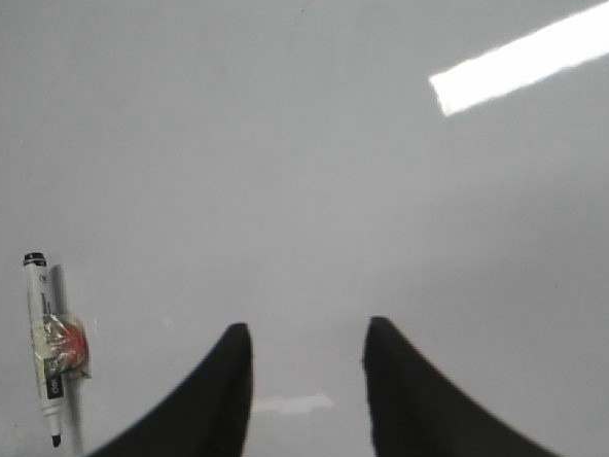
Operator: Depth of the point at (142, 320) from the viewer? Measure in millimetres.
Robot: The point at (142, 320) sits about 352 millimetres away.
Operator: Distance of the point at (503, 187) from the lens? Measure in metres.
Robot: The point at (503, 187) sits about 0.243 metres away.
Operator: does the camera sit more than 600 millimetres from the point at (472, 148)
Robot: no
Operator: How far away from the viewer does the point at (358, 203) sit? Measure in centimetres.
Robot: Looks like 27.9 centimetres.
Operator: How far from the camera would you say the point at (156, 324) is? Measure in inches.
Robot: Roughly 13.6 inches from the viewpoint.
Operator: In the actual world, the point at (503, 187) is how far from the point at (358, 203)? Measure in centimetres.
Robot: About 7.6 centimetres.
